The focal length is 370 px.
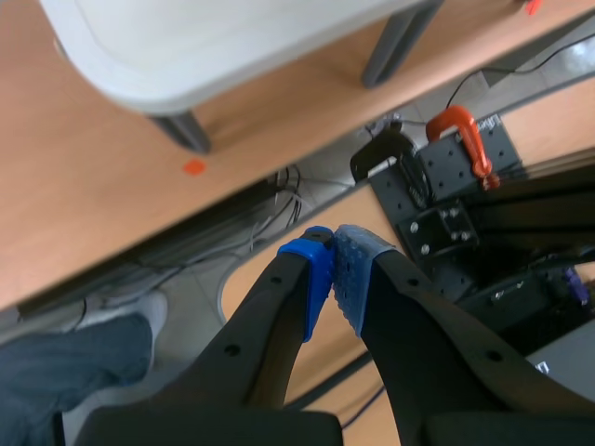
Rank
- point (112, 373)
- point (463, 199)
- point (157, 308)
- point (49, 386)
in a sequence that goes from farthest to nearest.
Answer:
point (157, 308)
point (112, 373)
point (49, 386)
point (463, 199)

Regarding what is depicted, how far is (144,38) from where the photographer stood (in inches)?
9.06

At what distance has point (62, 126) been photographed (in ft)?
1.491

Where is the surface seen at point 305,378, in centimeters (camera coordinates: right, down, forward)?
(0.6, 18.4, 45.1)

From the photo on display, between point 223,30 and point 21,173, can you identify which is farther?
point 21,173

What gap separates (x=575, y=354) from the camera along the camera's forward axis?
1.290ft

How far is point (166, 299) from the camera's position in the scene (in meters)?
1.138

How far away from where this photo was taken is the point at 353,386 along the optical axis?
454 millimetres

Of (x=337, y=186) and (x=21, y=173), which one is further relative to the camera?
(x=337, y=186)

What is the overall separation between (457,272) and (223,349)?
0.443 m

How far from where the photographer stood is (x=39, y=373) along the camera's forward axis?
2.456 ft

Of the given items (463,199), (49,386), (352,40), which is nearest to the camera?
(463,199)

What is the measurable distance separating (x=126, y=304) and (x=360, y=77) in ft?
3.166

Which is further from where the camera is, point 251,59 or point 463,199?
point 463,199

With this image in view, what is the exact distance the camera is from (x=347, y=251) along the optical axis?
12.0 centimetres

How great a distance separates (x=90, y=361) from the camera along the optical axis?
2.872 ft

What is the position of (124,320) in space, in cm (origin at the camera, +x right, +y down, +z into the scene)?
(-50.1, 25.5, 103.2)

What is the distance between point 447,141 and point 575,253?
0.699 feet

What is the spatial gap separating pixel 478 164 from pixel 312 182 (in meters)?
0.719

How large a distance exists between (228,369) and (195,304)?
114.7cm

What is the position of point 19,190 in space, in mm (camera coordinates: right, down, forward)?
(-349, -49, 450)

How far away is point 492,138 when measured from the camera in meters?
0.466

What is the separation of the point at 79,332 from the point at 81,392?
0.456 feet
